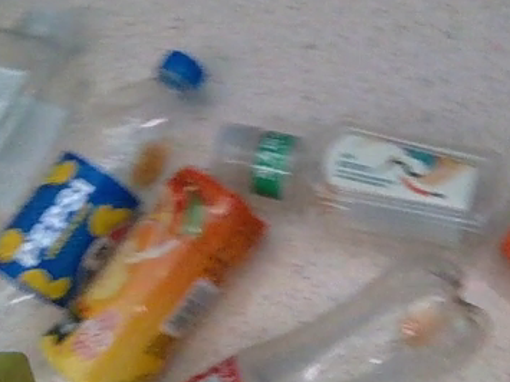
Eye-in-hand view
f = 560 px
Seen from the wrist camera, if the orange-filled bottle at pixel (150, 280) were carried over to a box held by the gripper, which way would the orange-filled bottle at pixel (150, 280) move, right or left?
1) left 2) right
2) right
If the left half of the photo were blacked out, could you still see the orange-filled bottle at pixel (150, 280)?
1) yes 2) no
2) no
